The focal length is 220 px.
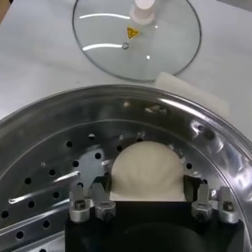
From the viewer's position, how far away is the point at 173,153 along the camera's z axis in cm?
24.1

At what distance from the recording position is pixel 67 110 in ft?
0.653

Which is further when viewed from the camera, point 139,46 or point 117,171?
point 139,46

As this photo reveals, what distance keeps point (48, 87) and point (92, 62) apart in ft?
0.320

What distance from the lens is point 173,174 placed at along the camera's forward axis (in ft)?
0.735

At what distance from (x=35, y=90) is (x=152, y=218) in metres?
0.355

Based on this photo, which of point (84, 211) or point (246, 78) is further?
point (246, 78)

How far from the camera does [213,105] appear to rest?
0.216m

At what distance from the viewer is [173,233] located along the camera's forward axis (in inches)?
4.91

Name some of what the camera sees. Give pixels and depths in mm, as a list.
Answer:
- cream-white baozi (144,168): 226 mm

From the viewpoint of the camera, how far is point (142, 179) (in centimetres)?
22.1

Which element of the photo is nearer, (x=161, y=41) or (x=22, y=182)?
(x=22, y=182)

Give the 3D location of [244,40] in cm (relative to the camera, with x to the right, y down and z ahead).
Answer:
(27.8, -20.0, 51.3)

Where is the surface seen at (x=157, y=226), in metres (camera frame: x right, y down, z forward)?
(0.018, 0.059, 0.131)

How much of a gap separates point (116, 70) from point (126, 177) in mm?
275

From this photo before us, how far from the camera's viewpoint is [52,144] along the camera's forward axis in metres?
0.242

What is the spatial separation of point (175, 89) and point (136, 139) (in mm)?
75

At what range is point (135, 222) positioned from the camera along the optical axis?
0.457 ft
